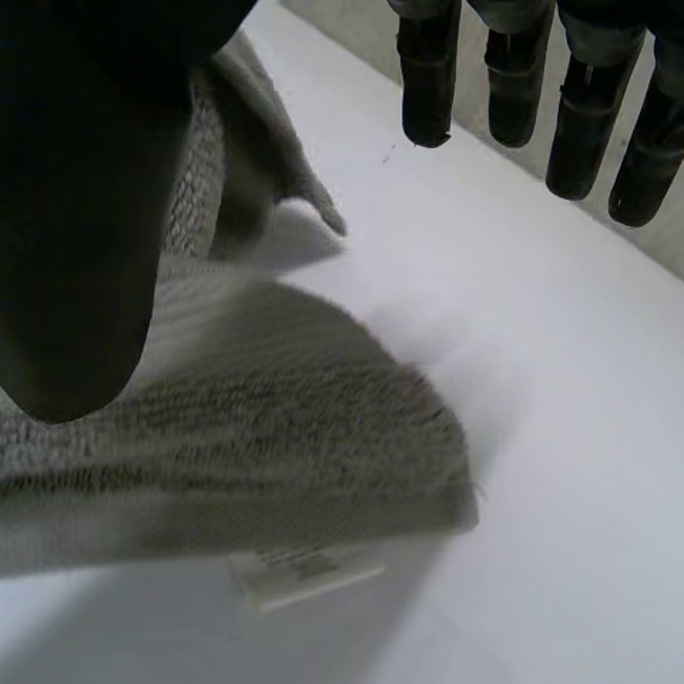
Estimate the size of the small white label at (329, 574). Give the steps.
Real size ≈ 4.8 cm
Endpoints: (237, 583), (383, 570)
Size in the image = √((383 − 237)² + (583 − 570)²) = 147 px
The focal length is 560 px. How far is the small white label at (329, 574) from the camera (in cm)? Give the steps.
Depth = focal length × real size ÷ size in the image = 560 × 4.8 ÷ 147 = 18.3 cm
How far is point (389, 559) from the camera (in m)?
0.192
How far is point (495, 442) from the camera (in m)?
0.263
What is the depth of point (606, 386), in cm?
35.2
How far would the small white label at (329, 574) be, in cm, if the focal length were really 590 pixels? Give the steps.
Depth = focal length × real size ÷ size in the image = 590 × 4.8 ÷ 147 = 19.3 cm
